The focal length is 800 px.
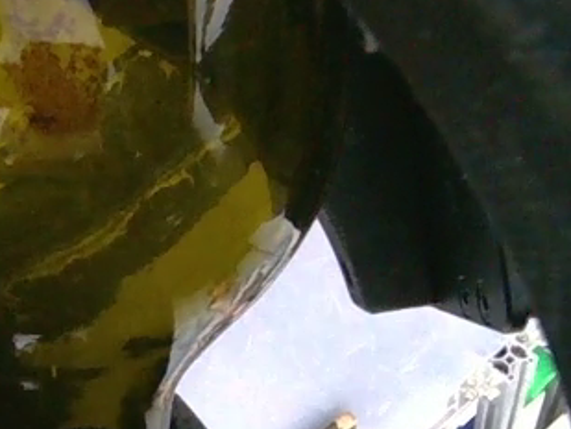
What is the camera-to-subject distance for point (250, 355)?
16.95 inches

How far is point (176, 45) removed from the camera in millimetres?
78

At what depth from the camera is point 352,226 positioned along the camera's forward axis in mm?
144

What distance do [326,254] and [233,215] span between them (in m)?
0.332

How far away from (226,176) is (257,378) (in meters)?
0.374

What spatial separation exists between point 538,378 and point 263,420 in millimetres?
393

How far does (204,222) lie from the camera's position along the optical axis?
87 millimetres

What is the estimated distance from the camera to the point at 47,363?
0.283ft

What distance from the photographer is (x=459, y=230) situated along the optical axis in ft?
0.449

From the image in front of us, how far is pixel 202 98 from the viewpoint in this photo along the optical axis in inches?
3.23

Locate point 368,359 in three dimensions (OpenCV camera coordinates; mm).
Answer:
(53, 96, 543)

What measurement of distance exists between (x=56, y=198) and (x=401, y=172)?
0.082 metres

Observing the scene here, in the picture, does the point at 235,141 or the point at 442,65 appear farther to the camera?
the point at 235,141

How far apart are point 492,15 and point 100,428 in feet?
0.224

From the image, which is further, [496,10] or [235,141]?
[235,141]

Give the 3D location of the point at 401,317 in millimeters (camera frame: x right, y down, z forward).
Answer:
(72, 67, 536)

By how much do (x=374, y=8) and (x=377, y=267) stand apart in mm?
94

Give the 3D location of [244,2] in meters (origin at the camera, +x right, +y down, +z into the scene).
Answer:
(-0.004, -0.021, 0.083)

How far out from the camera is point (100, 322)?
86 mm

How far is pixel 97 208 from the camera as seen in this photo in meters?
0.078
